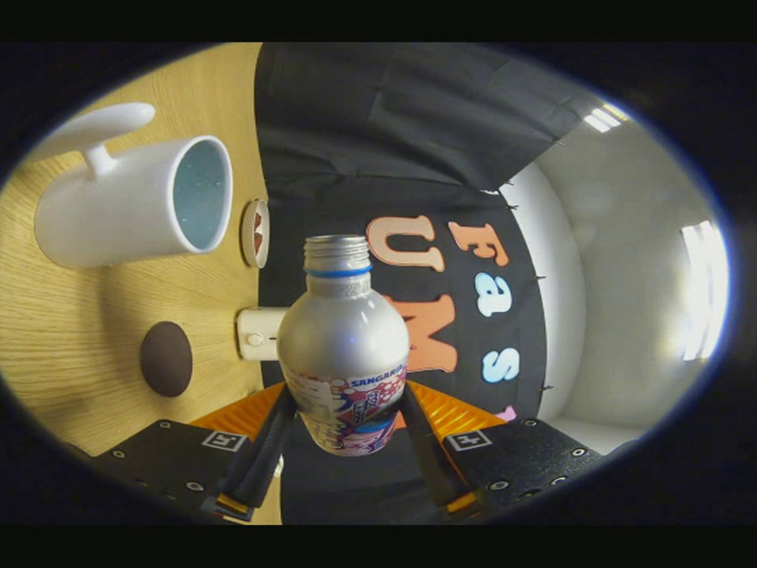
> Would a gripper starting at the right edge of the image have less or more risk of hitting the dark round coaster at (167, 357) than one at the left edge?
less
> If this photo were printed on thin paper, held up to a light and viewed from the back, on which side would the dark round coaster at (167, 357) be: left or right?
right
